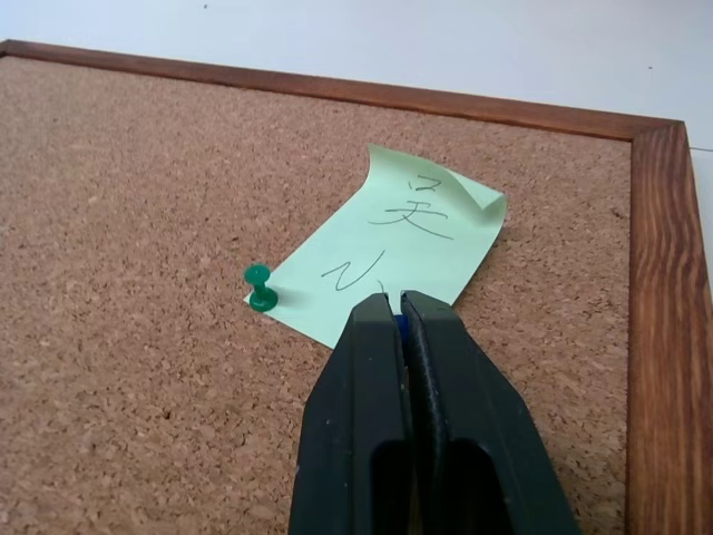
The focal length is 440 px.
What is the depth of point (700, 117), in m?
0.19
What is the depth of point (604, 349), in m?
0.10
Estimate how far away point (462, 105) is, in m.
0.18
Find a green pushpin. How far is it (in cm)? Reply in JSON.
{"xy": [262, 287], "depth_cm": 11.4}
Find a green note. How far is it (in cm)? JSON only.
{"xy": [391, 253], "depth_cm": 12.8}
